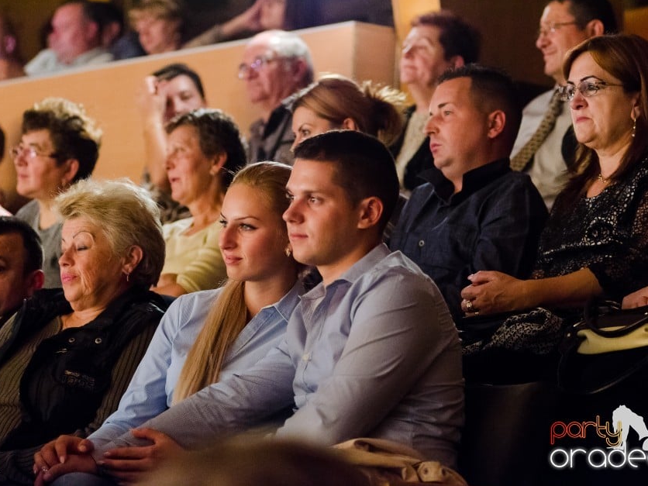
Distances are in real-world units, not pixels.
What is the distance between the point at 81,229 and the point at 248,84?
2629 mm

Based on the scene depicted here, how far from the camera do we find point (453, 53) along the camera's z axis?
663cm

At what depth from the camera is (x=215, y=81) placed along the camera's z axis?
8.35 meters

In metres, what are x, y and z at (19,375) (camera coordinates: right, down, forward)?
(-0.80, 0.35, 4.90)

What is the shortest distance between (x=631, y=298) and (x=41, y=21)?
21.4ft

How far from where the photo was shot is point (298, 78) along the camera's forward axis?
744 centimetres

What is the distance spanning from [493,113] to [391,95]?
124 centimetres

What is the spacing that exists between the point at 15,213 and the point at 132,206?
12.5 feet

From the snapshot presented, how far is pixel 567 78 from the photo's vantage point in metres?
4.86

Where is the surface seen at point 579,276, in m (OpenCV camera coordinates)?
(0.60, 0.08, 4.34)

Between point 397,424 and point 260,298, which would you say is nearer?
point 397,424

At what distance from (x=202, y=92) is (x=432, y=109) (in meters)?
3.10

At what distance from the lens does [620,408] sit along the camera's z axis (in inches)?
142

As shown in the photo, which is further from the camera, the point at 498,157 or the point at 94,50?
the point at 94,50

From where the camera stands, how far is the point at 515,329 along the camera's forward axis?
3872 mm

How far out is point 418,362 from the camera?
11.1ft

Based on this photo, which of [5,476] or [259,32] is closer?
[5,476]

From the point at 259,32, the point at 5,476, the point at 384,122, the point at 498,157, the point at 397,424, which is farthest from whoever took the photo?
the point at 259,32

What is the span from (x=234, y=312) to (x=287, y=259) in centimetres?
20

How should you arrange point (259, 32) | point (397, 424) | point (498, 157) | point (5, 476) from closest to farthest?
point (397, 424)
point (5, 476)
point (498, 157)
point (259, 32)

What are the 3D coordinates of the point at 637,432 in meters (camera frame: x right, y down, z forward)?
(0.60, 0.36, 3.54)

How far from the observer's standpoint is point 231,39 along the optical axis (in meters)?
8.53

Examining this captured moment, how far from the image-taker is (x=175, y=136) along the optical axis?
6948 mm
